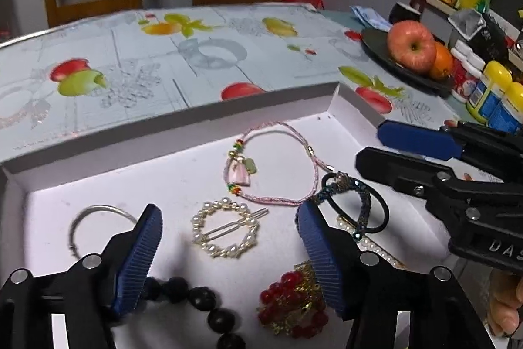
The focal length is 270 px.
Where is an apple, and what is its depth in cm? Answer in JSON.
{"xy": [411, 48], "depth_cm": 33.0}
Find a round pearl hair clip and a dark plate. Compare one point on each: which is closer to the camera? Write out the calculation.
Round pearl hair clip: at (247, 219), depth ≈ 16.8 cm
Dark plate: at (373, 38), depth ≈ 41.8 cm
Comparison: 16.8 < 41.8
Closer to the camera: round pearl hair clip
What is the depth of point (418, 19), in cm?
52.1
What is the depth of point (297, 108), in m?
0.235
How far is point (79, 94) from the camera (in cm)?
24.3
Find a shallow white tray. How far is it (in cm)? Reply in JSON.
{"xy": [167, 162], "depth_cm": 19.3}
